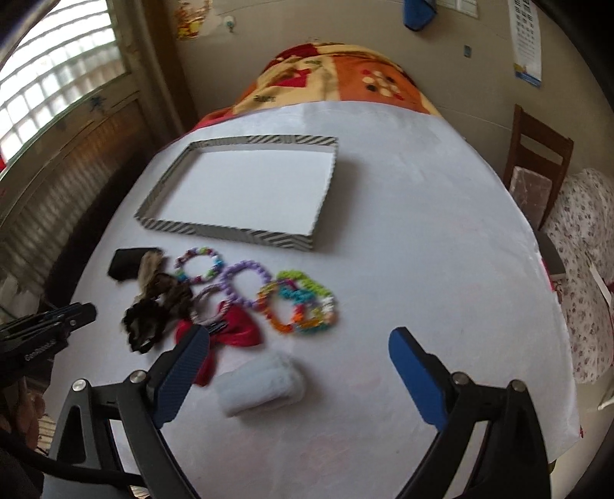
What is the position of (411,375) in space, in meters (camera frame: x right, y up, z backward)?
(0.048, -0.047, -0.082)

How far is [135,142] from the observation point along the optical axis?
547 millimetres

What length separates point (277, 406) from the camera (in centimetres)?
19.0

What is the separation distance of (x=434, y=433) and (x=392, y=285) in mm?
183

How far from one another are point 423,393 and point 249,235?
270mm

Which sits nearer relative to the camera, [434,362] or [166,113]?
[434,362]

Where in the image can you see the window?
(58, 81)

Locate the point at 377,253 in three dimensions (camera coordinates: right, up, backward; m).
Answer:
(0.104, 0.012, -0.293)

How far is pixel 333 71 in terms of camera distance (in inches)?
20.03

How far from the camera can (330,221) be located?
13.02 inches

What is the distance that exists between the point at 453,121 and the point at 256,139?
77.5 centimetres

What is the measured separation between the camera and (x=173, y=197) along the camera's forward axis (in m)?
0.408

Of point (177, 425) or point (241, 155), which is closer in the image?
point (177, 425)

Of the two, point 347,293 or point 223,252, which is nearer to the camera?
point 347,293

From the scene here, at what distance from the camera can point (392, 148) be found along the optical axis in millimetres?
412

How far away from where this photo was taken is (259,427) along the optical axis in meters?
0.192

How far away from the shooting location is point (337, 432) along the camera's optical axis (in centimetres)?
18.2

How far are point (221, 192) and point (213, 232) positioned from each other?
0.371 ft
